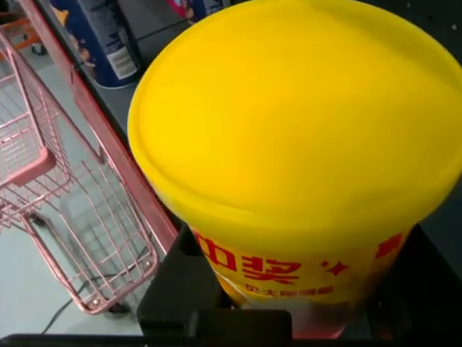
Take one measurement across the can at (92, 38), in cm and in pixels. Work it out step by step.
Physical size ≈ 6.1 cm
Endpoints: (75, 48), (126, 22)
Size in pixels = √((126 - 75)² + (48 - 22)²) = 57 px
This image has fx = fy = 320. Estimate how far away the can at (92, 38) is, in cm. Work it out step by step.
Distance from the camera = focal length · physical size / size in pixels = 320 · 6.1 / 57 = 34.2 cm
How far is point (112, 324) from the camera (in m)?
1.076
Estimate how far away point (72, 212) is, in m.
1.309
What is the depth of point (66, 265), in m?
1.191
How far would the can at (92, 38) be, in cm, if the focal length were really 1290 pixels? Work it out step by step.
Distance from the camera = focal length · physical size / size in pixels = 1290 · 6.1 / 57 = 138.1 cm
